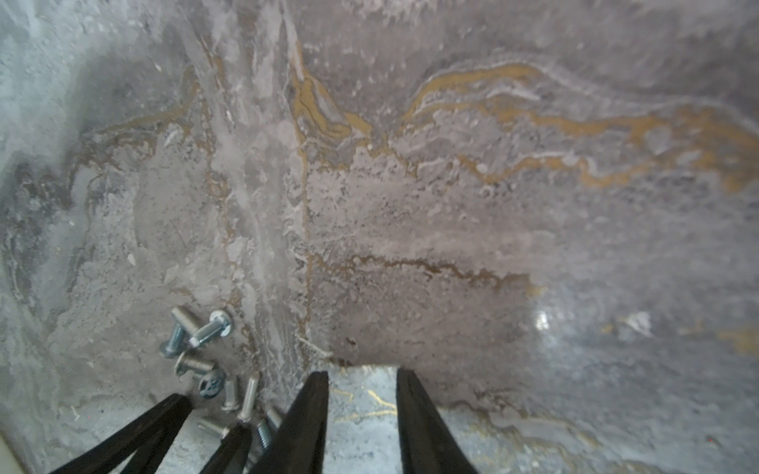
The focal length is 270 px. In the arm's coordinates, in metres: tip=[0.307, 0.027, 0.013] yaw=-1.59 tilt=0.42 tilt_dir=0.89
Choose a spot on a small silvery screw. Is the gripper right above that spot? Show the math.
Small silvery screw: pixel (230, 405)
Where the gripper would land: (371, 373)
Gap right in the picture ≈ -0.068 m
Gap up in the picture ≈ -0.033 m
Picture right, in the arm's axes = (cos(yaw), sin(yaw)) = (cos(-1.59), sin(-1.59)) = (-0.019, -1.000)
Picture up, in the arm's axes = (-sin(yaw), cos(yaw)) = (1.000, -0.019)
Move = gap right × picture right + gap up × picture up = -0.068 × (-0.019, -1.000) + (-0.033) × (1.000, -0.019) = (-0.032, 0.069) m
Target = tip + move = (0.307, 0.027) + (-0.032, 0.069) = (0.275, 0.096) m
Length of the move = √((-0.032)² + 0.069²) = 0.076 m
Lined up (within 0.02 m)? 0.076 ≥ 0.02, so no
